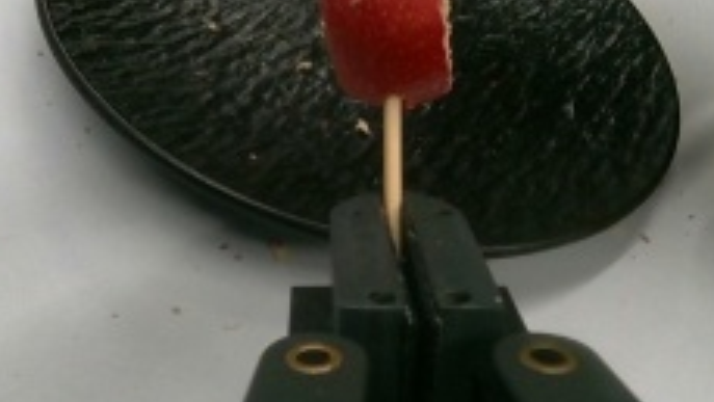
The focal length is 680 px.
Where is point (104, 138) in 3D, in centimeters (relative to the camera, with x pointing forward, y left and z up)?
(18.4, 7.0, 1.7)

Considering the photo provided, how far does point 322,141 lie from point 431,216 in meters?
0.094

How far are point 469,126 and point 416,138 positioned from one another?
0.020 meters

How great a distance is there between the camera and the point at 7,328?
143mm

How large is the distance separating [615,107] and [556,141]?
1.16 inches

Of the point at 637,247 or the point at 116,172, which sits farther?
the point at 637,247

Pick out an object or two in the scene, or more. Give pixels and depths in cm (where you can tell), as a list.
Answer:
- thin wooden skewer (394, 157)
- round black plate (176, 26): 20.3 cm

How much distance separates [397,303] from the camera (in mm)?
79

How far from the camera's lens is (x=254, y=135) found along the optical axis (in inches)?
7.08

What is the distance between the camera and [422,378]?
8.1cm

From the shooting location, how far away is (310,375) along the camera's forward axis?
2.70 inches

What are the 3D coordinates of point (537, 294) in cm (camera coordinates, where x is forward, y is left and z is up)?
(18.8, -4.9, -2.6)

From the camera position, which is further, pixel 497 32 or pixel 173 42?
pixel 497 32

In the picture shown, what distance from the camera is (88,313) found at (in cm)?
15.0

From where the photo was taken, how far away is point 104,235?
0.540ft

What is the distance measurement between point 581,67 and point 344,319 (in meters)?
0.190

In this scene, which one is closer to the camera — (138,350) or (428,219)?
(428,219)

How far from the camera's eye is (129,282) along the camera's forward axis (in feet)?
0.519
